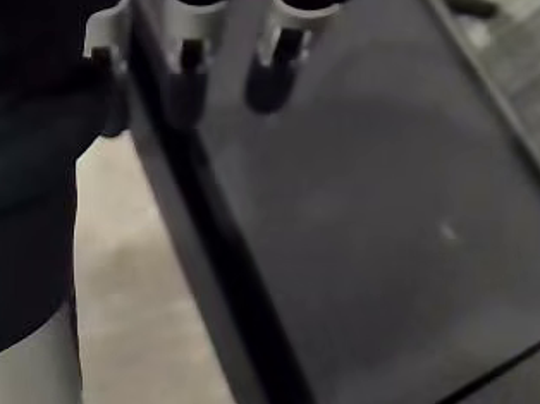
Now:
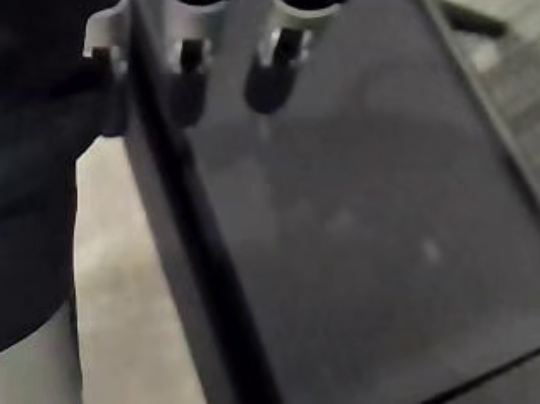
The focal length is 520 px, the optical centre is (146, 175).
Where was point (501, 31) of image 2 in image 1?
[492, 12]
